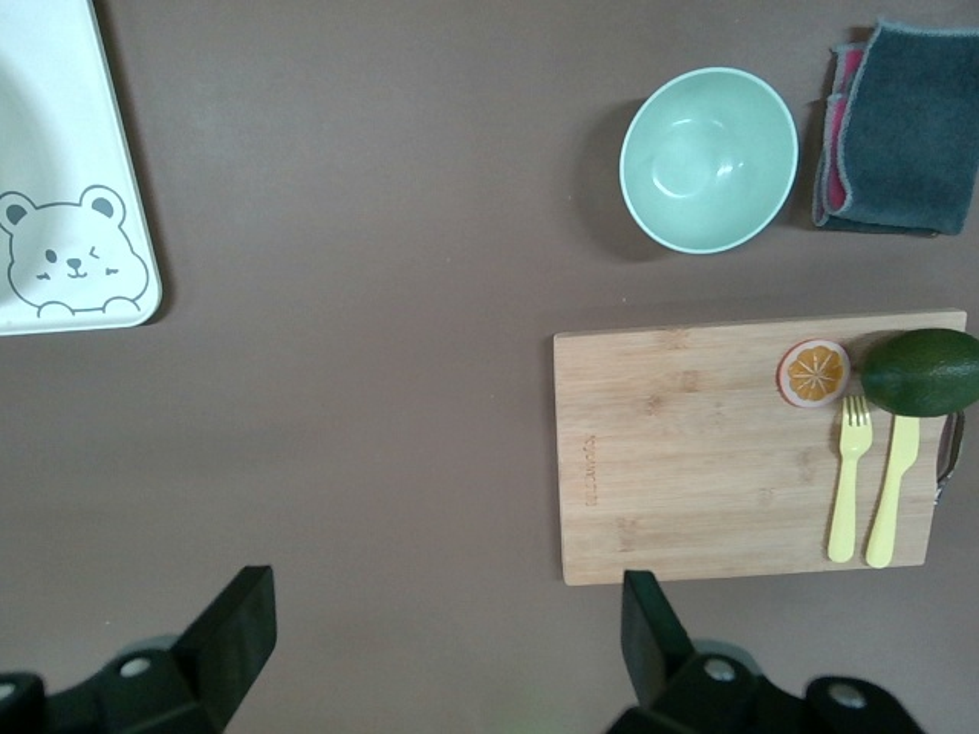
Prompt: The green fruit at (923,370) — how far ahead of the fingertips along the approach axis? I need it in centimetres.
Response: 26.2 centimetres

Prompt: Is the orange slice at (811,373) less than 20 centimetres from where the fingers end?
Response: no

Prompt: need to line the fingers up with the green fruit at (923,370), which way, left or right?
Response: right

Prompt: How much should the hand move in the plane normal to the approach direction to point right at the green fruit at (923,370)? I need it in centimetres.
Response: 32.4 centimetres right, 2.9 centimetres up

